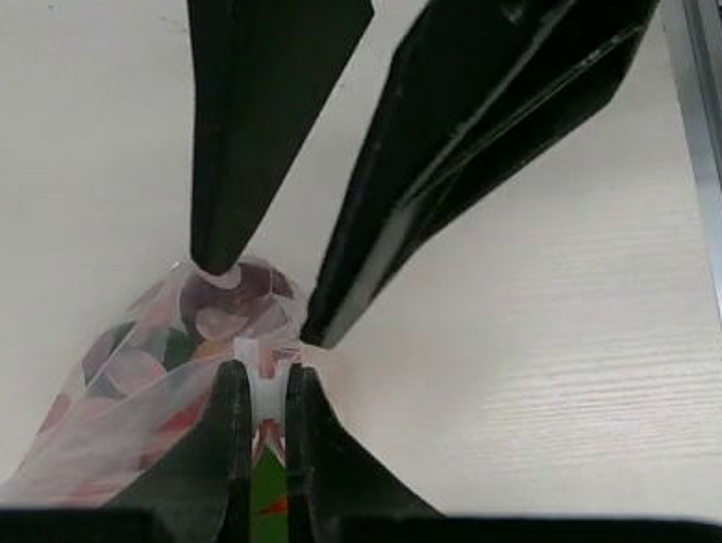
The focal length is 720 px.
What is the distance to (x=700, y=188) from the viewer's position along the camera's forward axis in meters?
0.413

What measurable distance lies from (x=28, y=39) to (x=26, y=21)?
16 mm

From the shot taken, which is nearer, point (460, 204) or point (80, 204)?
point (460, 204)

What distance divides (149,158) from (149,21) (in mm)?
104

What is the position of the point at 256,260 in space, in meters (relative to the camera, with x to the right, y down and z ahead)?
(-0.062, -0.006, 0.420)

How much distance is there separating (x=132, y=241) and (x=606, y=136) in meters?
0.289

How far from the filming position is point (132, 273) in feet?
1.450

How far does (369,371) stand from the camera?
0.405m

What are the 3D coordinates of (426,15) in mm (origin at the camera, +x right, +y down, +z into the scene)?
(9, -34, 99)

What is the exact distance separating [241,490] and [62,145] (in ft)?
1.469

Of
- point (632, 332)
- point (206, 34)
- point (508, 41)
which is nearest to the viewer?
point (508, 41)

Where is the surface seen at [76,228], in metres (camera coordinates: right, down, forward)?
(-0.186, -0.028, 0.457)

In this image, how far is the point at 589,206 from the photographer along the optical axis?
41.3 cm

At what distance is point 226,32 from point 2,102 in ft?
1.481

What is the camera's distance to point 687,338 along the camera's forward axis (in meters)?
0.388

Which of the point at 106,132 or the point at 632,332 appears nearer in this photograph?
the point at 632,332

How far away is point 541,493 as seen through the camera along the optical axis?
0.376m

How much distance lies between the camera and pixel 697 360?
38.4cm

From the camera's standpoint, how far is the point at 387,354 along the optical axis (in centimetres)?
40.6

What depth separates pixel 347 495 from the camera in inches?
3.24

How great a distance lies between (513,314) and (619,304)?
0.178ft

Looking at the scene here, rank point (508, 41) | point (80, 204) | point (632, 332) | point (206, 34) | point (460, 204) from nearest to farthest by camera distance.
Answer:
point (508, 41), point (206, 34), point (460, 204), point (632, 332), point (80, 204)

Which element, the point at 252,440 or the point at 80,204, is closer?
the point at 252,440
